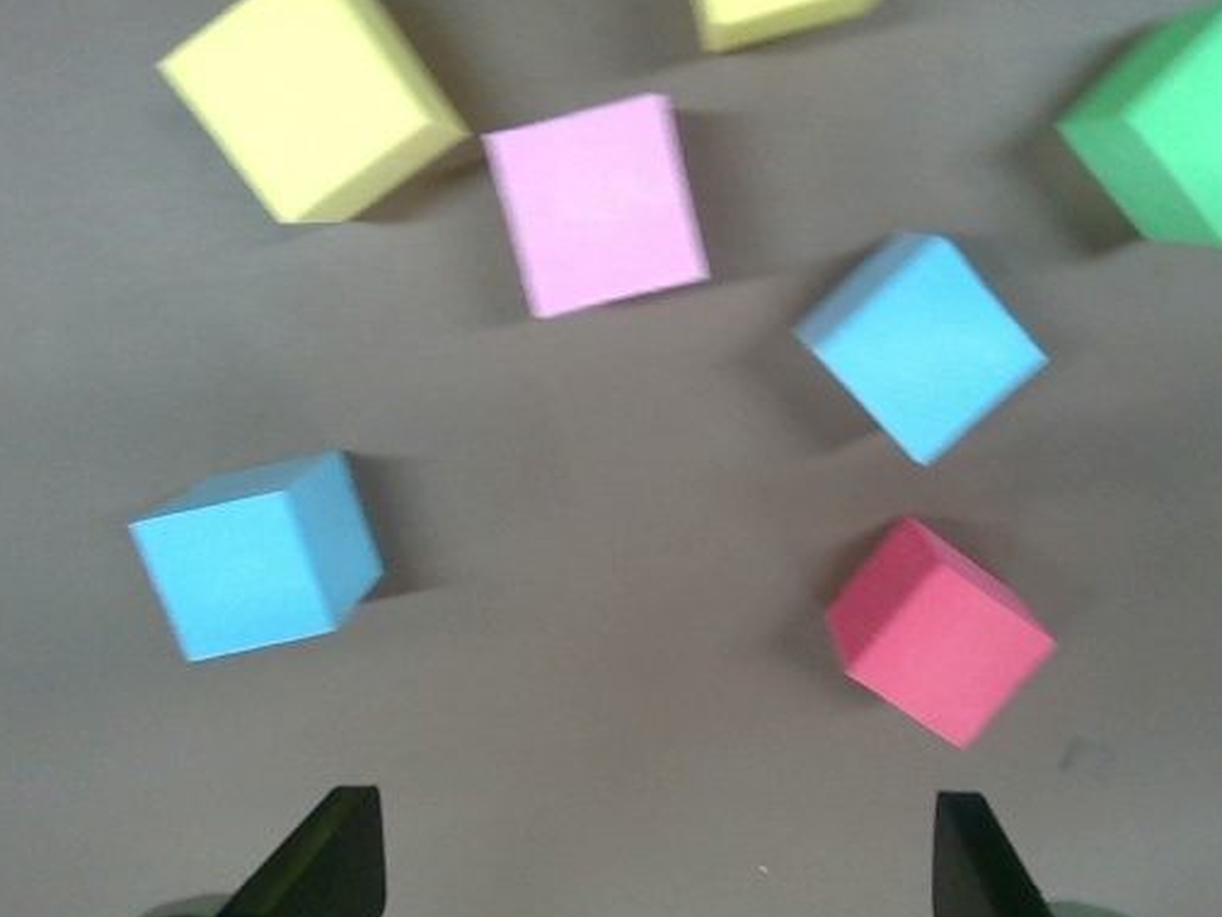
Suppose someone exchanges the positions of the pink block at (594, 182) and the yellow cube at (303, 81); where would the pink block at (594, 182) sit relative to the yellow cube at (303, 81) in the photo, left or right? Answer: left
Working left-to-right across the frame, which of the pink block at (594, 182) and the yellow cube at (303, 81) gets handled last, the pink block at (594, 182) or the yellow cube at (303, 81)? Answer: the pink block
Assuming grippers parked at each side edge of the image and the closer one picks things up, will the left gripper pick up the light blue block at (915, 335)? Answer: no
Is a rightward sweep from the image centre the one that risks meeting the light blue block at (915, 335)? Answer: yes
